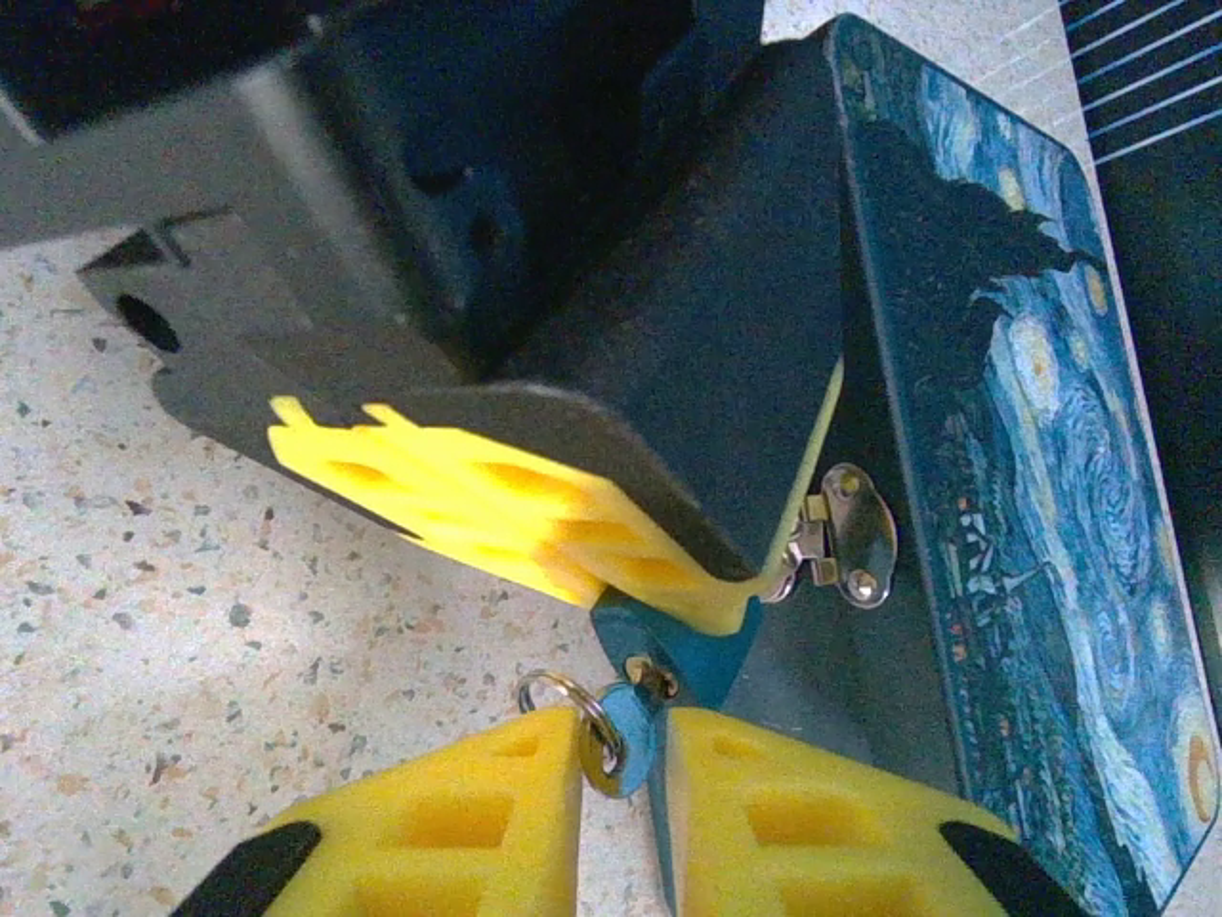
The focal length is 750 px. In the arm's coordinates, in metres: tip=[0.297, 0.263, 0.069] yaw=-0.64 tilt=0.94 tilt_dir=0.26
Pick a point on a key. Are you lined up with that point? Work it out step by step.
Key: at (621, 730)
Spot straight below the gripper: (621, 743)
Error right in the picture ≈ 0.000 m
Error up in the picture ≈ 0.001 m
Picture right, in the arm's axes = (cos(yaw), sin(yaw)) = (cos(-0.64), sin(-0.64)) = (0.802, -0.597)
Picture up, in the arm's axes = (-sin(yaw), cos(yaw)) = (0.597, 0.802)
Move = error right × picture right + error up × picture up = 0.000 × (0.802, -0.597) + 0.001 × (0.597, 0.802) = (0.001, 0.001) m
Target = tip + move = (0.297, 0.263) + (0.001, 0.001) = (0.298, 0.264) m
Length of the move = √(0.001² + 0.001²) = 0.001 m
Lined up (within 0.02 m)? 0.001 < 0.02, so yes
